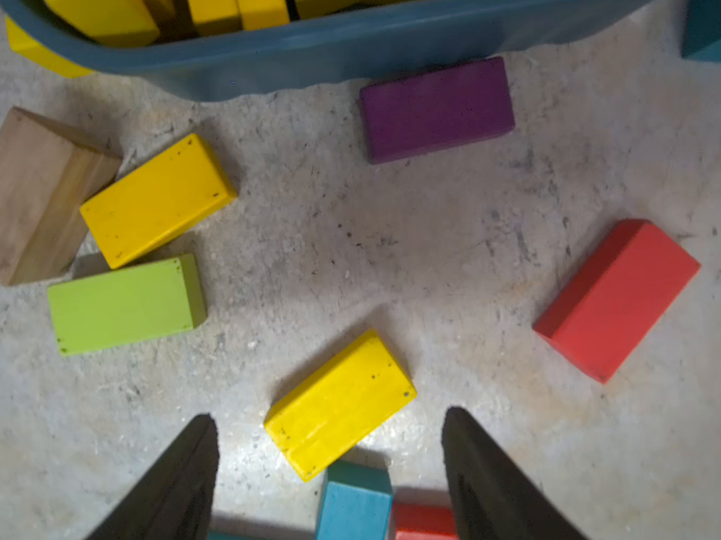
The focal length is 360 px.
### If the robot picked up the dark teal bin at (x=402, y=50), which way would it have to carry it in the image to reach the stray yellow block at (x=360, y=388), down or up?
down

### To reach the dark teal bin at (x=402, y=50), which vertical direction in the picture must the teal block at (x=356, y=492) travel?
up

